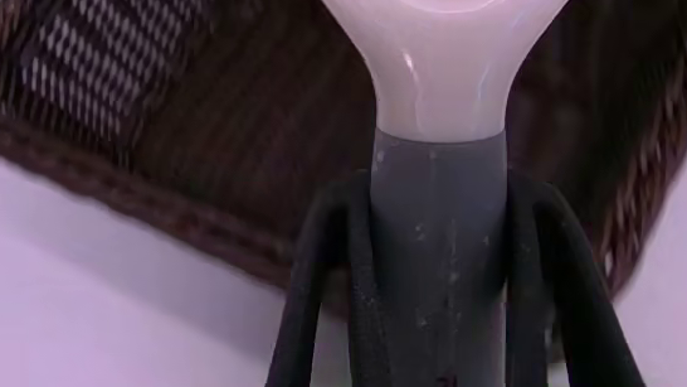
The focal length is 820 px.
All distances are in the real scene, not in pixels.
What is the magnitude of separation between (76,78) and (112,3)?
0.042 meters

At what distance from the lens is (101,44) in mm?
420

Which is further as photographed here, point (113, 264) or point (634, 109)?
point (113, 264)

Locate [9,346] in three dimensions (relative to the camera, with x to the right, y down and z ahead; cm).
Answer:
(-16.6, 7.6, 40.4)

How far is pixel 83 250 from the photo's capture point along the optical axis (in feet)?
1.398

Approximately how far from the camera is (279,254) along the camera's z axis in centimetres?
28.5

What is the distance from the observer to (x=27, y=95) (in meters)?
0.385

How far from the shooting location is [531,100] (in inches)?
16.01

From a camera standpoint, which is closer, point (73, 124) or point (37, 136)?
point (37, 136)

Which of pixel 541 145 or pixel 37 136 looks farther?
pixel 541 145

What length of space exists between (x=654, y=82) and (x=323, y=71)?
7.09 inches

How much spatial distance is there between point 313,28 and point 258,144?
0.080 m

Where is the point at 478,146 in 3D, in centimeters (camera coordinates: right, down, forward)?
(1.8, -0.6, 10.7)

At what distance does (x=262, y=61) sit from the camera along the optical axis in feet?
1.487

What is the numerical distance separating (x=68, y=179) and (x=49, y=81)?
0.095 metres

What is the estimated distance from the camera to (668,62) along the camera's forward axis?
0.313 m

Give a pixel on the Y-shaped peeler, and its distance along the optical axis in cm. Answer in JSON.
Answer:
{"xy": [442, 30], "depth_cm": 10.3}

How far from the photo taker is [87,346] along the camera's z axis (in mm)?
396
